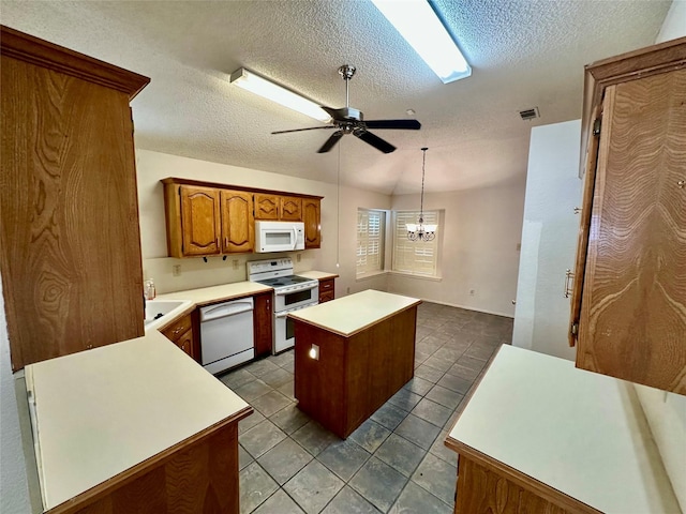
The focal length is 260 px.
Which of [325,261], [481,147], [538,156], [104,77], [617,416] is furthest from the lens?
[325,261]

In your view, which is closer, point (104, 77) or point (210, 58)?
point (104, 77)

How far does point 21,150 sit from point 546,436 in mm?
2105

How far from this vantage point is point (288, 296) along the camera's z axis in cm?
349

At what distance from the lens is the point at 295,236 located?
152 inches

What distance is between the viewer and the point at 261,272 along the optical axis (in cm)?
385

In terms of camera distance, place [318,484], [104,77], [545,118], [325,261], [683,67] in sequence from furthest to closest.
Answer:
[325,261] → [545,118] → [318,484] → [104,77] → [683,67]

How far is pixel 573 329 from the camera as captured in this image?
800mm

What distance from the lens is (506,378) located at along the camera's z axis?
1435mm

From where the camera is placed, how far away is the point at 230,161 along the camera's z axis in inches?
134

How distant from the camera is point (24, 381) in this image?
1.21 m

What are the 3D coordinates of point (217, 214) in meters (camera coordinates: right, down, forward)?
(-1.46, -0.49, 3.07)

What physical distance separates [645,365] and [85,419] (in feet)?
5.99

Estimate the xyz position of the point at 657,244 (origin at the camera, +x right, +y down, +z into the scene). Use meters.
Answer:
(0.77, -0.03, 0.65)

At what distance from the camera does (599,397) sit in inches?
50.3

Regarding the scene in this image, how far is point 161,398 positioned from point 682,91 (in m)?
1.92

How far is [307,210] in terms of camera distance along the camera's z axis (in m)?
4.11

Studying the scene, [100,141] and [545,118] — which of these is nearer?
[100,141]

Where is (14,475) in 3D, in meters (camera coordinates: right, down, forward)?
(-0.69, 0.46, 0.56)

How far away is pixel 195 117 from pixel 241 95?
52 centimetres

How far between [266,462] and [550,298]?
8.68 ft

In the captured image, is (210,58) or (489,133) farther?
(489,133)

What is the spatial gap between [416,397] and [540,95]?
3.08 m
